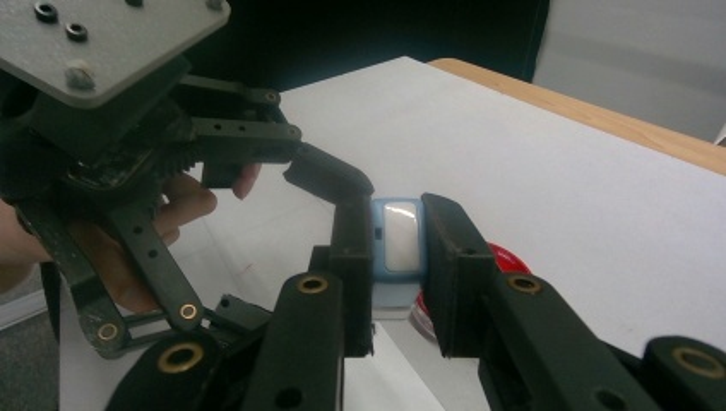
(1) ok so the point at (428, 268) and the point at (149, 319), which one is further away from the camera in this shot
Reply in plain English.
Solution: The point at (149, 319) is farther.
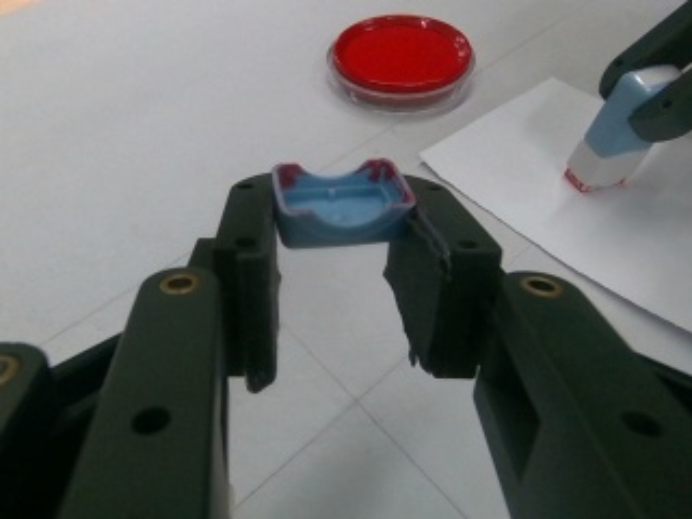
(2) ok so the point at (7, 126) and the point at (669, 46), which one is further away from the camera in this shot
Reply in plain English.
Solution: The point at (7, 126) is farther.
